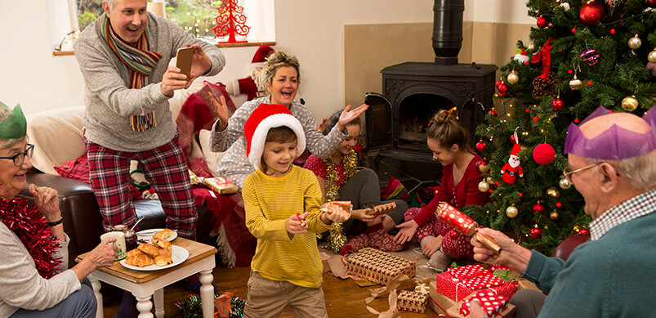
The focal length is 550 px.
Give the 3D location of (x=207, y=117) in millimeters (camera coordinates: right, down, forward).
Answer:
(-846, -292, 3826)

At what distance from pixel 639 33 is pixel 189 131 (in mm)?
2695

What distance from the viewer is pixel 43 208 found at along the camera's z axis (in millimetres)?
2092

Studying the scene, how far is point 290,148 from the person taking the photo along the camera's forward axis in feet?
7.32

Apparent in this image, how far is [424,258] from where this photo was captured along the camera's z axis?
3.35m

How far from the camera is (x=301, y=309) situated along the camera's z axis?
2.24 metres

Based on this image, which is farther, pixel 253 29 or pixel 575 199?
pixel 253 29

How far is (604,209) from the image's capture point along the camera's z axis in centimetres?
132

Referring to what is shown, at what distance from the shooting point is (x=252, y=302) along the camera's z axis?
2.25 metres

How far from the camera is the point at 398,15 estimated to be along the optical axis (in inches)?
190

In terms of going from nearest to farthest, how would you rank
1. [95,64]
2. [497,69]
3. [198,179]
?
[95,64]
[198,179]
[497,69]

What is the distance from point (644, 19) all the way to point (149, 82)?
7.35 feet

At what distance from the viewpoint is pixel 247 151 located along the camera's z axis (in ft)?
7.52

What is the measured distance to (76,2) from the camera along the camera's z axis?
3.98 meters

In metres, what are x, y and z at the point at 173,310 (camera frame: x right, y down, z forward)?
(-0.78, 0.77, 2.78)

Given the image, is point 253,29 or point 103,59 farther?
point 253,29

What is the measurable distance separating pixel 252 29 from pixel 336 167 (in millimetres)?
1854

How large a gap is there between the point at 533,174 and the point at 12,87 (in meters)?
3.32

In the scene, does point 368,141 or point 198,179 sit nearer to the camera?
point 198,179

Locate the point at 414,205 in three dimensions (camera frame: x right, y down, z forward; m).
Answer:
(0.63, 0.34, 4.00)

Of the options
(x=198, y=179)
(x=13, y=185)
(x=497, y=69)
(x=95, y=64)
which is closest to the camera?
(x=13, y=185)

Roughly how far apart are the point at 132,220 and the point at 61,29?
6.27ft

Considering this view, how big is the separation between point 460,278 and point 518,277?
0.37m
